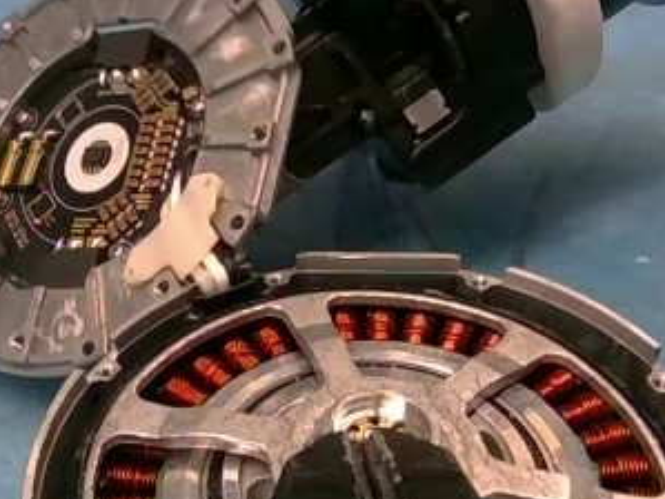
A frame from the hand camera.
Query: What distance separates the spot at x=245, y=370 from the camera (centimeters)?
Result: The range from the camera to the spot at x=245, y=370 is 13.1 centimeters.
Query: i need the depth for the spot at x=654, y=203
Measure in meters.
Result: The z-distance from the camera to the spot at x=654, y=203 is 0.228 meters.
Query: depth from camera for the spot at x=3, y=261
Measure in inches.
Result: The spot at x=3, y=261 has a depth from the camera of 6.6 inches.
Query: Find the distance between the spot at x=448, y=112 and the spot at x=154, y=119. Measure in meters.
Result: The straight-line distance between the spot at x=448, y=112 and the spot at x=154, y=119 is 0.055 meters.
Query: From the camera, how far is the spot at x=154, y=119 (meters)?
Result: The depth of the spot at x=154, y=119 is 0.164 meters.
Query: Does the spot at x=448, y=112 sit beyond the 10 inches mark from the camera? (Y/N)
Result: N
